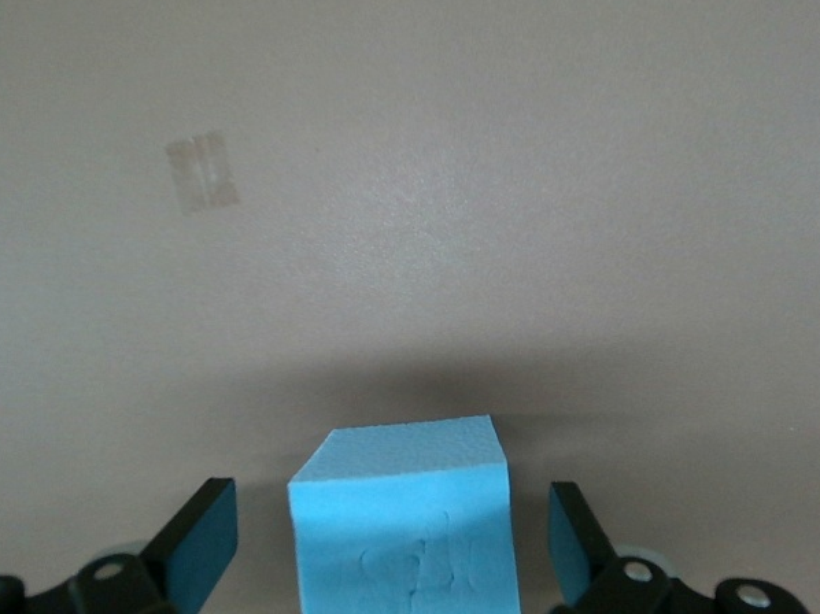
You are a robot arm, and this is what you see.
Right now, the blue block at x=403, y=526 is 3 centimeters from the gripper tips.
